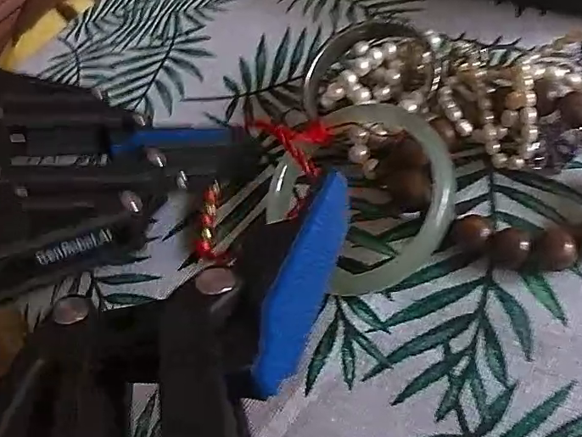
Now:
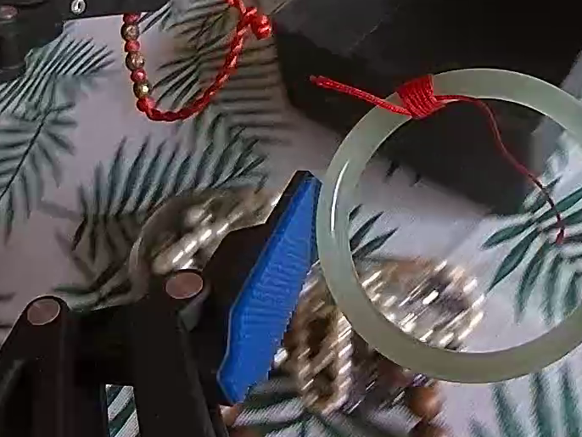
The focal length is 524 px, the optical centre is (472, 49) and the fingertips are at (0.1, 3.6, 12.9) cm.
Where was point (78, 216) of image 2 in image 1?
[227, 96]
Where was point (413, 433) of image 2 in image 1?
out of view
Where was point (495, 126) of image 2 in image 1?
out of view
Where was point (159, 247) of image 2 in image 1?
[329, 78]
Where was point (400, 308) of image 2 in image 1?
[570, 65]
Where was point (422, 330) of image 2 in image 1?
out of view
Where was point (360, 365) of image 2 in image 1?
[543, 118]
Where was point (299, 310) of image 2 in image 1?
[477, 88]
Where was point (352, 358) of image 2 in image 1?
[536, 108]
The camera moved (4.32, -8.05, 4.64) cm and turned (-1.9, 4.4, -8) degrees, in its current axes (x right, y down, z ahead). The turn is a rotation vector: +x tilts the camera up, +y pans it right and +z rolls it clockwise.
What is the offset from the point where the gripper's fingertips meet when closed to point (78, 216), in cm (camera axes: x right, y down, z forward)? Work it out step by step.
Match in image 1: (227, 96)
Lens distortion: too large to triangulate
Depth: about 18.4 cm
Right of the camera: about -18.4 cm
Down from the camera: about 7.8 cm
From the fingertips = (right, down, depth) - fingertips = (-18.4, 7.8, 18.4) - (0.1, 3.6, 12.9) = (-18.5, 4.2, 5.5) cm
Between the fingers? no
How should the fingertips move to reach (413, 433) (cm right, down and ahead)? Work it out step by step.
Match in image 1: out of view, so can't triangulate
Depth: about 13.1 cm
Right of the camera: about -1.8 cm
Down from the camera: about 12.0 cm
From the fingertips = (right, down, depth) - fingertips = (-1.8, 12.0, 13.1) - (0.1, 3.6, 12.9) = (-1.9, 8.4, 0.2) cm
Between the fingers? no
